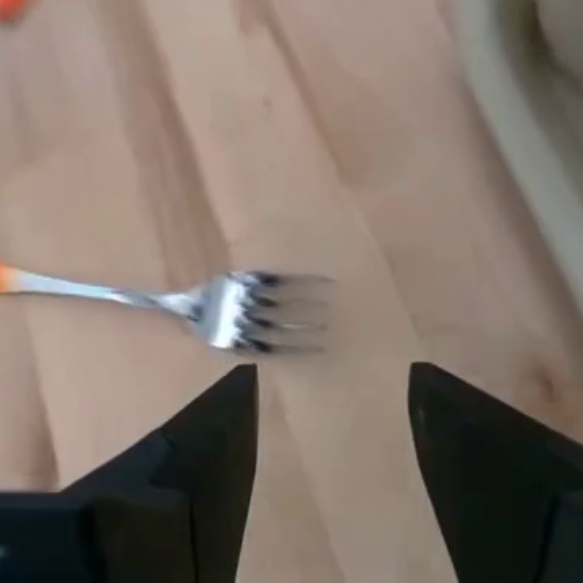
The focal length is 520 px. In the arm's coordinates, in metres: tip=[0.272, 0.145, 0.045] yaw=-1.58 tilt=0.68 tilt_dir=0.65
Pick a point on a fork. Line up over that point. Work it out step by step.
Fork: pixel (225, 308)
Where the gripper would land: (392, 382)
Gap right in the image ≈ -0.055 m
Gap up in the image ≈ 0.024 m
Image right, in the arm's axes = (cos(yaw), sin(yaw)) = (cos(-1.58), sin(-1.58)) = (-0.009, -1.000)
Image up, in the arm's axes = (-sin(yaw), cos(yaw)) = (1.000, -0.009)
Move = gap right * image right + gap up * image up = -0.055 * (-0.009, -1.000) + 0.024 * (1.000, -0.009) = (0.024, 0.055) m
Goal = tip + move = (0.272, 0.145) + (0.024, 0.055) = (0.296, 0.200) m
Distance to move = sqrt(0.024^2 + 0.055^2) = 0.060 m
Lined up to begin with (within 0.02 m)? 0.060 >= 0.02, so no
